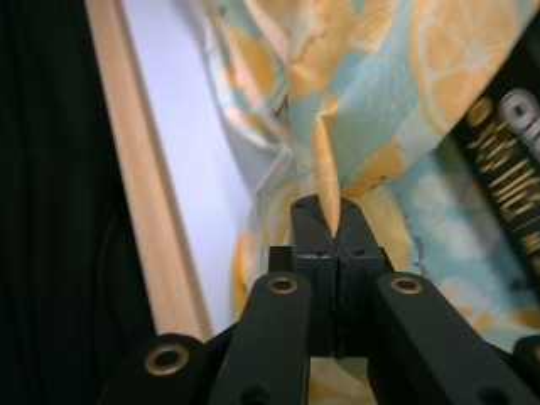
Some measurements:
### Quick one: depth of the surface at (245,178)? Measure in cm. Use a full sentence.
The distance between the lens and the surface at (245,178) is 14.4 cm.

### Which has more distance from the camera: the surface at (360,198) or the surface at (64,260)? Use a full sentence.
In terms of distance to the camera, between the surface at (64,260) and the surface at (360,198) the larger belongs to the surface at (64,260).

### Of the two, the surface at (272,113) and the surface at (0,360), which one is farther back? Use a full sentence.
Of the surface at (272,113) and the surface at (0,360), the more remote from the camera is the surface at (0,360).

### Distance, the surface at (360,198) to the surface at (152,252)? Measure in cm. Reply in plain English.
Straight-line distance, the surface at (360,198) to the surface at (152,252): 7.7 cm.

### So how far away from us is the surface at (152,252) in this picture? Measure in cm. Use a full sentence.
The camera sees the surface at (152,252) at a depth of 13.2 cm.

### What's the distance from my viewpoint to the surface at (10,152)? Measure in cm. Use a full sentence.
The distance between the lens and the surface at (10,152) is 22.3 cm.

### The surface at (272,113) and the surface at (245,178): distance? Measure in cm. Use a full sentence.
The surface at (245,178) lies at a distance from the surface at (272,113) of about 2.7 cm.

